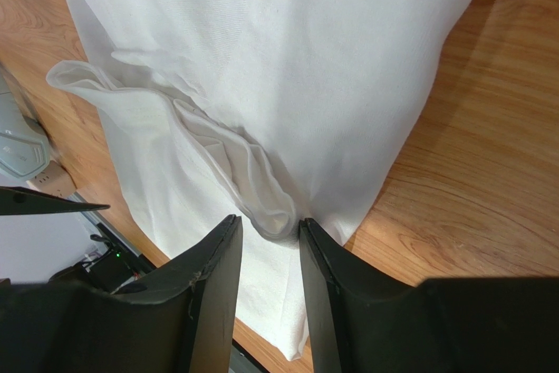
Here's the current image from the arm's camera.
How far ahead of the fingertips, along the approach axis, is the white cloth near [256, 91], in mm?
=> 40
